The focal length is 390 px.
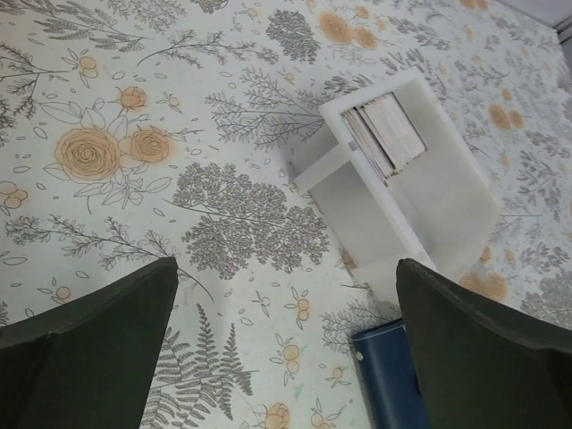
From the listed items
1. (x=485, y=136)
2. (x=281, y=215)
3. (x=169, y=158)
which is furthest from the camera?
(x=485, y=136)

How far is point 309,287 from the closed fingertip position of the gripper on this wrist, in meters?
0.159

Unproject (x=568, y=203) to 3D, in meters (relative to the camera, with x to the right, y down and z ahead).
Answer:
(0.396, -0.016, 0.525)

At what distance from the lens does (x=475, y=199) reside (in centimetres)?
33.9

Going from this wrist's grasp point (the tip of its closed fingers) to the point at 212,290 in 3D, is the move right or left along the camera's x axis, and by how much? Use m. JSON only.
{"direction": "left", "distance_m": 0.052}

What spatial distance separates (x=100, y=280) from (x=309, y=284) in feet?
0.490

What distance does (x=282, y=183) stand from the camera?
1.055 feet

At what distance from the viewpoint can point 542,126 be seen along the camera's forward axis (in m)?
0.555

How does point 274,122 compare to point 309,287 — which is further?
point 274,122

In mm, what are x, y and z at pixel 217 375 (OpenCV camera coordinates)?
(-45, 107, 253)

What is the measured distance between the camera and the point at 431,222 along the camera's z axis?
0.383 m

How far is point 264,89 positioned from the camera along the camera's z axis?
34.2cm

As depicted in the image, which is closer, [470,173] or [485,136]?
[470,173]

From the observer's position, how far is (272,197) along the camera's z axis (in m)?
0.312

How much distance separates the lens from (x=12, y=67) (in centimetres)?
25.4

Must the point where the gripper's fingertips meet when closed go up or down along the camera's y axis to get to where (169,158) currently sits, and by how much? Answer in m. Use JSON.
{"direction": "up", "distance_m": 0.061}

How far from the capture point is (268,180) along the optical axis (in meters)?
0.316

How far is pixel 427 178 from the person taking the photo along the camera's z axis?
365 millimetres

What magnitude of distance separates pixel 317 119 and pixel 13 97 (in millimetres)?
234

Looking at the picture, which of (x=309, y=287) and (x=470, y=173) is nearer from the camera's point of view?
(x=309, y=287)

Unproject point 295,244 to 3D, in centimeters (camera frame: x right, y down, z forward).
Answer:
(0.8, 2.4, 30.9)

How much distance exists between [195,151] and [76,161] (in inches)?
3.18

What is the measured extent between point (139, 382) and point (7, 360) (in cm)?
5.9

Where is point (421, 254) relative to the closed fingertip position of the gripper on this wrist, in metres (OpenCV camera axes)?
(0.092, 0.007, 0.110)

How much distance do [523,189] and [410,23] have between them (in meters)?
0.255

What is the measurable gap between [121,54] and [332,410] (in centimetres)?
31.0

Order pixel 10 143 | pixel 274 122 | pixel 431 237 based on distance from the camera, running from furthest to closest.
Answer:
1. pixel 431 237
2. pixel 274 122
3. pixel 10 143
